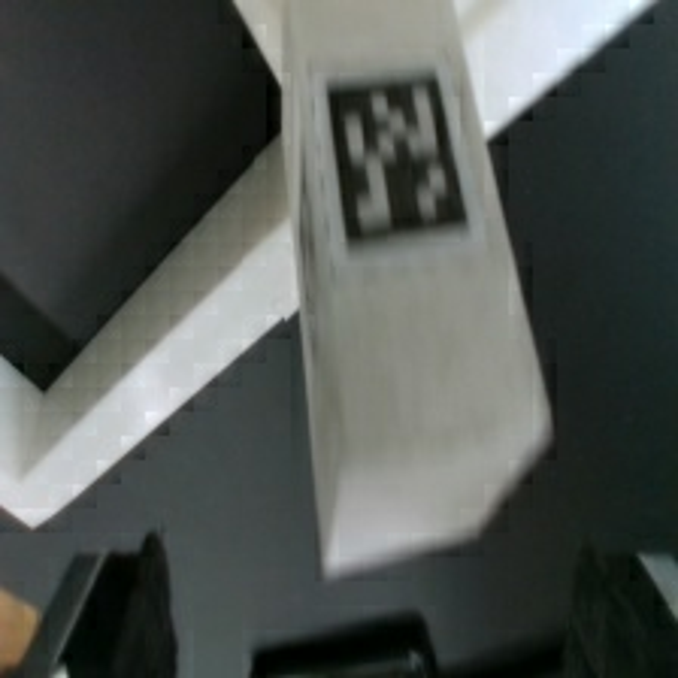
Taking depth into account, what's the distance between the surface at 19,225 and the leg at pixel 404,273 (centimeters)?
roughly 19.3 centimetres
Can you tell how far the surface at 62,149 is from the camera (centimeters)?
roughly 18.1 centimetres
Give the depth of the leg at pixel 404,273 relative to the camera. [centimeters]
roughly 7.2 centimetres
